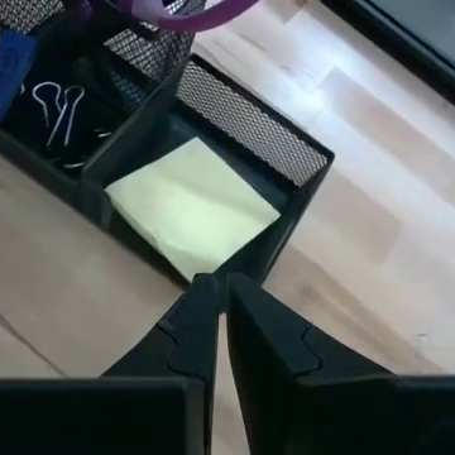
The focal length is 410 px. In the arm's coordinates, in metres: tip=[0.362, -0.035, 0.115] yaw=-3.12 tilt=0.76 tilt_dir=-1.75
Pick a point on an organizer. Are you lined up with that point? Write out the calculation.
Organizer: pixel (293, 140)
Going straight down, the gripper lands at: (163, 347)
Gap right in the picture ~ 0.073 m
Gap up in the picture ~ 0.121 m
Picture right, in the arm's axes = (cos(yaw), sin(yaw)) = (cos(-3.12), sin(-3.12)) = (-1.000, -0.022)
Picture up, in the arm's axes = (-sin(yaw), cos(yaw)) = (0.022, -1.000)
Move = gap right * picture right + gap up * picture up = 0.073 * (-1.000, -0.022) + 0.121 * (0.022, -1.000) = (-0.070, -0.123) m
Goal = tip + move = (0.362, -0.035) + (-0.070, -0.123) = (0.292, -0.158) m
Distance to move = sqrt((-0.070)**2 + (-0.123)**2) = 0.142 m
Lined up (within 0.02 m)? 0.142 >= 0.02, so no
